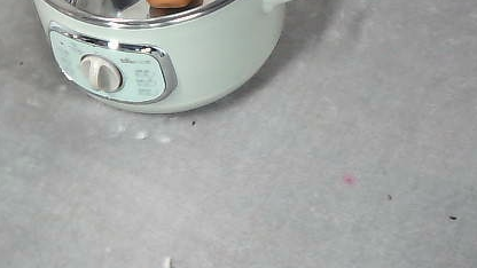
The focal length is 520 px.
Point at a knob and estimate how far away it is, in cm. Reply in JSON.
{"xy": [100, 71], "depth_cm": 44.5}
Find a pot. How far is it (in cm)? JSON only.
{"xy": [141, 60], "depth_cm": 43.1}
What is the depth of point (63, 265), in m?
0.463
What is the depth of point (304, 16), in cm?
56.7
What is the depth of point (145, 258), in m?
0.458
